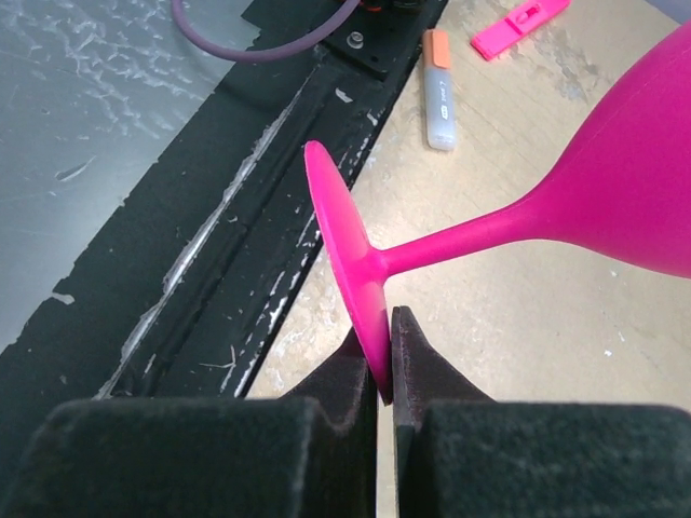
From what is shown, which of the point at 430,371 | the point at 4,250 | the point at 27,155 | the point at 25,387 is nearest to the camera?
the point at 430,371

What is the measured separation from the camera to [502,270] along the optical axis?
0.34m

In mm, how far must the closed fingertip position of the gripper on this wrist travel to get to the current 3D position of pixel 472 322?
191

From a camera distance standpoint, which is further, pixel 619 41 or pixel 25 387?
pixel 619 41

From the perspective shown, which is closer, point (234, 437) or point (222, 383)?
point (234, 437)

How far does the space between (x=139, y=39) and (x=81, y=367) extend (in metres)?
0.22

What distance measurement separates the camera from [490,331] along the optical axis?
323 mm

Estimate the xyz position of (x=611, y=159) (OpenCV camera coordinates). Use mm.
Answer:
(63, -24, 105)

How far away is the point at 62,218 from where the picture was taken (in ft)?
0.90

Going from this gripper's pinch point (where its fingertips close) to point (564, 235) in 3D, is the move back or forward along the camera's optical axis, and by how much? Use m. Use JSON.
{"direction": "back", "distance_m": 0.030}

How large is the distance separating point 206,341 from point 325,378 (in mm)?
198

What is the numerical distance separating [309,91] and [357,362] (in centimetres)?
29.6

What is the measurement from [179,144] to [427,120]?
18.5 centimetres

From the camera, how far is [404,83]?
0.39 m

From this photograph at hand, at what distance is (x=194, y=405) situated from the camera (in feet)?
0.12

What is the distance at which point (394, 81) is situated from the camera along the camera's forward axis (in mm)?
384

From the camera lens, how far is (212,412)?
1.37 inches

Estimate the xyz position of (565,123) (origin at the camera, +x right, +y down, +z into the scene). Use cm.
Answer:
(20.8, -12.8, 42.6)

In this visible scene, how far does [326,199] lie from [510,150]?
1.084ft

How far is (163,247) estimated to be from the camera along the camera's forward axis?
28.1 cm

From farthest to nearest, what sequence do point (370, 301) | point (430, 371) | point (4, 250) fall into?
1. point (4, 250)
2. point (370, 301)
3. point (430, 371)

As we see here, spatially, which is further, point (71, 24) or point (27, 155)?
point (71, 24)

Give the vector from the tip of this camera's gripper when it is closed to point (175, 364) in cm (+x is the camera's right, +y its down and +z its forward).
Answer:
(-10.4, 3.9, 11.3)

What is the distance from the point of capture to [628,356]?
345 mm

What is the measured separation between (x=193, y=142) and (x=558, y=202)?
255 millimetres

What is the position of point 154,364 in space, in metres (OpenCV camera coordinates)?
(-0.101, 0.056, 0.258)

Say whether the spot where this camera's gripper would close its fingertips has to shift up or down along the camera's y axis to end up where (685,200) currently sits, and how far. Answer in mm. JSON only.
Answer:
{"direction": "up", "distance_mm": 31}
